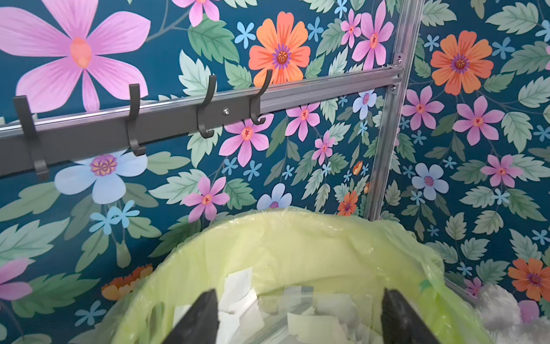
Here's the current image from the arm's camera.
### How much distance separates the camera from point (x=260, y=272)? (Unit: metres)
0.384

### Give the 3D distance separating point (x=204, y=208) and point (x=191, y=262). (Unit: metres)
0.159

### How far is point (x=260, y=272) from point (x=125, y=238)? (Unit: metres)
0.180

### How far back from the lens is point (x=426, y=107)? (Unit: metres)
0.644

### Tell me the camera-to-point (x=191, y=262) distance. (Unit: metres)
0.318

